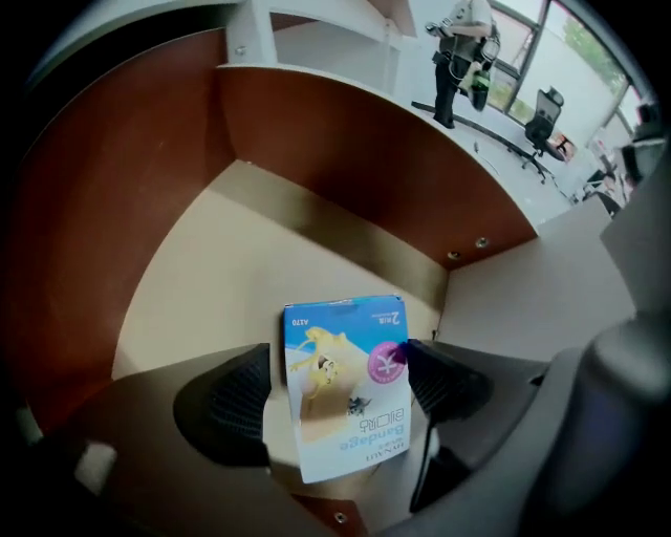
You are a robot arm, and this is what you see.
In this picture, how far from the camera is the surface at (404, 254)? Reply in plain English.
In camera coordinates, the surface at (404, 254) has a depth of 15.5 centimeters.
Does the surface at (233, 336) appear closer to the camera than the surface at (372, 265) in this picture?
Yes.
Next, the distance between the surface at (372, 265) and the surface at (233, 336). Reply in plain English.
As the crow flies, the surface at (372, 265) to the surface at (233, 336) is 13.1 centimeters.
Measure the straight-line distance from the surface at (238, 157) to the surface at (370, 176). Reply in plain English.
Measured point to point, the surface at (238, 157) and the surface at (370, 176) are 15.0 centimeters apart.
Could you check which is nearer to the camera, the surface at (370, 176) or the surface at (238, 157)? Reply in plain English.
Of the surface at (370, 176) and the surface at (238, 157), the shallower in depth is the surface at (370, 176).
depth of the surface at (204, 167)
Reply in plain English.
Relative to the camera, the surface at (204, 167) sits at a depth of 10.8 centimeters.
